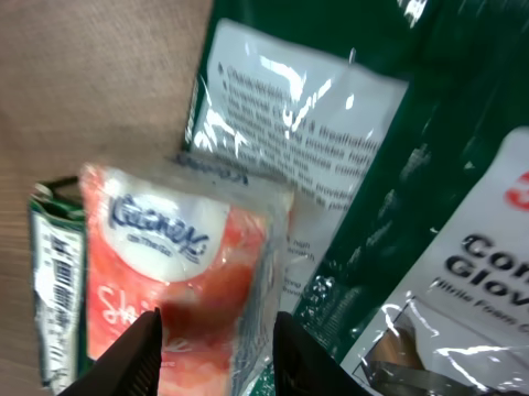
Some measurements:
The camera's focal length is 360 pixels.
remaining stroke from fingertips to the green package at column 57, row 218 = 34 millimeters
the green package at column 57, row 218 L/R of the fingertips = left
